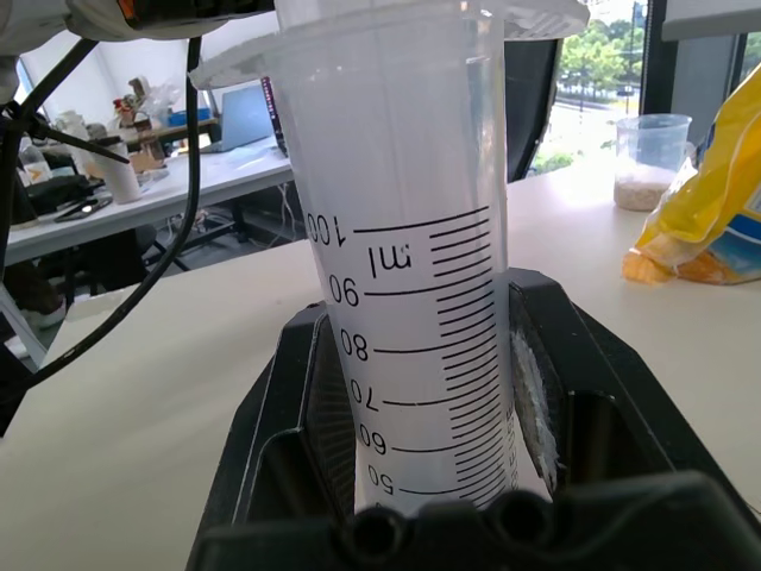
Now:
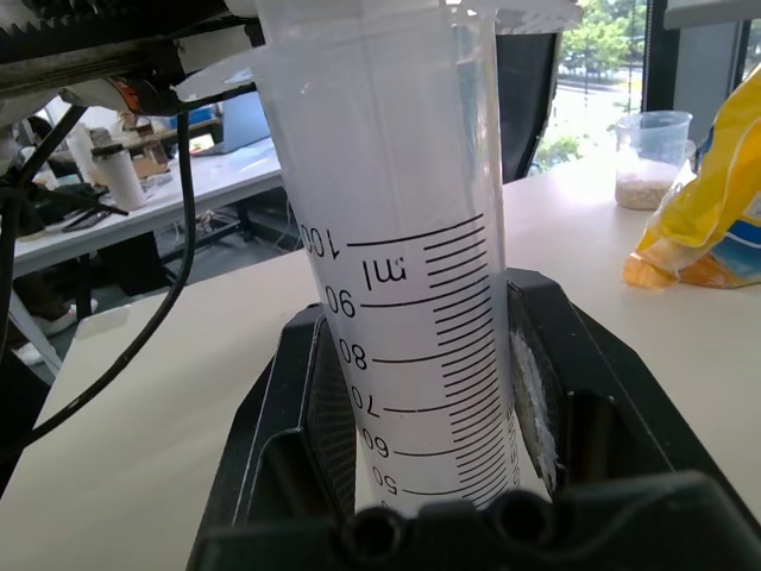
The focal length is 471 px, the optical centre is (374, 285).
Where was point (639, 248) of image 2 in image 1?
[638, 243]
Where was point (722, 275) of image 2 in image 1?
[720, 271]
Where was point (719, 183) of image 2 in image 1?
[720, 178]
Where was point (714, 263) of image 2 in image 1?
[712, 259]
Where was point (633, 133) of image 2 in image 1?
[632, 134]
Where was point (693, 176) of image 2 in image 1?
[694, 172]
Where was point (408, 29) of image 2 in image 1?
moved
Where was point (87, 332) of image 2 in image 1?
[77, 315]
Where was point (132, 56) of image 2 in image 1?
out of view
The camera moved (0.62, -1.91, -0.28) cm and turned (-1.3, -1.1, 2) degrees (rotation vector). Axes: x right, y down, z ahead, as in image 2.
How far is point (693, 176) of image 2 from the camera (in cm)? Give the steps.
In image 1: (694, 172)
Lens distortion: small
With the camera's turn undone = (694, 172) rotated by (1.3, 1.1, -2) degrees = (705, 148)
Parallax in y = 148 − 176 = -28 px
Pixels from centre = 148 − 285 = -137 px
Depth = (focal length × move down − pixels from centre × move ahead) ÷ parallax = (471 × (-1.91) − (-137) × (-0.28)) ÷ (-28) = (-899.61 − 38.36) ÷ (-28) = -937.97 ÷ (-28) = 33.5 cm
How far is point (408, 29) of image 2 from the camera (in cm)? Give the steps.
In image 1: it moved, so can't triangulate
Depth by eye ≈ 6.1 cm
